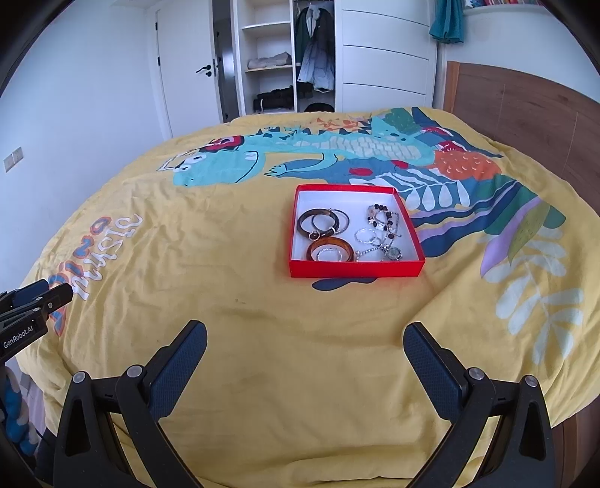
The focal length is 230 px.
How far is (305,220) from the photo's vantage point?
435 mm

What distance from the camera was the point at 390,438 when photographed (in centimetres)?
17.3

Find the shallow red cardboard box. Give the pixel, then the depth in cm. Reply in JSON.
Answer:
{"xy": [356, 268], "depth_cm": 32.5}

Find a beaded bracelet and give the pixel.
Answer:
(384,220)

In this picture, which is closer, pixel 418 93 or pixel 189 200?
pixel 189 200

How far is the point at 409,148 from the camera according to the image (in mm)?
716

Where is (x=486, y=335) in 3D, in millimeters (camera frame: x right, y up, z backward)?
(254, -112, -237)

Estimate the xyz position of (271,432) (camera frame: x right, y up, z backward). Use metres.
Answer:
(-0.035, -0.183, -0.187)

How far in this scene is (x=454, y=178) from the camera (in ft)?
1.705

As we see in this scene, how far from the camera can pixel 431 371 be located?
73 mm

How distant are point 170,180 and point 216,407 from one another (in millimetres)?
671

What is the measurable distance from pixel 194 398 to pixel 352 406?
0.178m

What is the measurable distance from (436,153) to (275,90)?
1393 mm

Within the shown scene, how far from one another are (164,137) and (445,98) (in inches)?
106.08

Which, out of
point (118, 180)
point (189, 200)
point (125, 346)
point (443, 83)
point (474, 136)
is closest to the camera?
point (125, 346)

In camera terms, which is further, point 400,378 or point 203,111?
point 203,111

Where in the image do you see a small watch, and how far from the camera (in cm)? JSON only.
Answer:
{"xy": [394, 254], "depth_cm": 35.5}

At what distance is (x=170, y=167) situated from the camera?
72.2 centimetres

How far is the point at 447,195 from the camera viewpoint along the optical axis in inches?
18.71

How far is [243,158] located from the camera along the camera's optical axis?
694 mm

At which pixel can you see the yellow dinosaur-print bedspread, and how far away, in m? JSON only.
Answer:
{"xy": [262, 338], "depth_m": 0.270}
